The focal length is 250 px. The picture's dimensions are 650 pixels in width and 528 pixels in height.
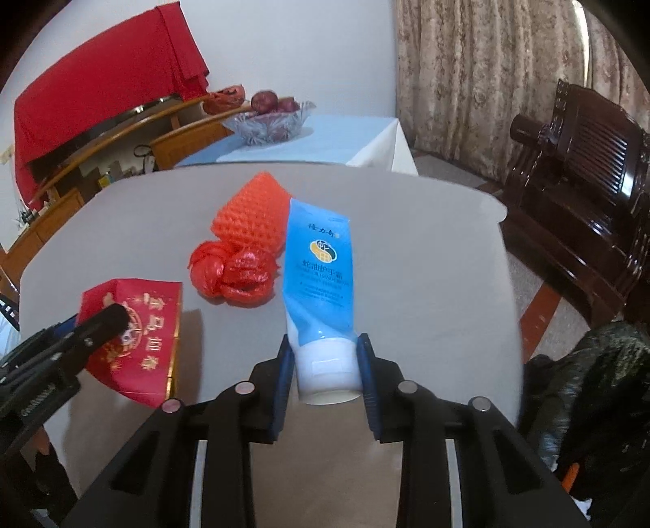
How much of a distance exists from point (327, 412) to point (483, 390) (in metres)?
0.110

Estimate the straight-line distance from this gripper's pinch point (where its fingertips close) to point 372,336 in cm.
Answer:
6.2

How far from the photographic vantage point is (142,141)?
3.478ft

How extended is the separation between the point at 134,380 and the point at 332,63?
2.228m

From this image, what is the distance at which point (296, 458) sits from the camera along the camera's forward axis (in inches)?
4.81

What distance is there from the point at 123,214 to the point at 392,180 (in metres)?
0.574

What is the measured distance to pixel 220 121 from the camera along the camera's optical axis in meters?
1.029

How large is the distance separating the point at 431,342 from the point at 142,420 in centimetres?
23.6

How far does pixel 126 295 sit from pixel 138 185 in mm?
674

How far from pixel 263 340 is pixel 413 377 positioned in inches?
4.49

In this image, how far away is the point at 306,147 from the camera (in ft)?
1.727

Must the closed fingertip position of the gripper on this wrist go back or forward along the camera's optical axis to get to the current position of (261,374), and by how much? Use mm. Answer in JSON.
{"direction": "back", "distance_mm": 44}

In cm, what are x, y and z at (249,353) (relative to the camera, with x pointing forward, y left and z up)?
(17.8, 5.8, -5.8)

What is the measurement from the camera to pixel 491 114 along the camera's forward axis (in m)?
1.213

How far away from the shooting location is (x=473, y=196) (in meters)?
0.323

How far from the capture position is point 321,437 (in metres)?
0.132

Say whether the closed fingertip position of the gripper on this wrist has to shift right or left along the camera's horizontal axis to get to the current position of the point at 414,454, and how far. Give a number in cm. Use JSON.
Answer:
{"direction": "right", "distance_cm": 2.1}

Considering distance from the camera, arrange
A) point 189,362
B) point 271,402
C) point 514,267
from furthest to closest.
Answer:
point 514,267
point 189,362
point 271,402

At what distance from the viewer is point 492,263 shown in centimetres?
22.1

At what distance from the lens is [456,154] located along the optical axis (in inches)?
67.08

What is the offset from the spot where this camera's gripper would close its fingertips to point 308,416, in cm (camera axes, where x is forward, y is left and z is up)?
(1.3, 1.2, -5.3)

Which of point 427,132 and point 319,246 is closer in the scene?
point 319,246

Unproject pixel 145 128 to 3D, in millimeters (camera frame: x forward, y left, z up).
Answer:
(1019, 1098, 904)

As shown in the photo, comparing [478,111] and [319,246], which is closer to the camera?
[319,246]

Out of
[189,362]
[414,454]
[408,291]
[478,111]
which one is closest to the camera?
[414,454]

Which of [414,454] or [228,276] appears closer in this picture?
[414,454]

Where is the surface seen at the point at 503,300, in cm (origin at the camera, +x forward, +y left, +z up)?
(18.7, -16.4, -2.2)
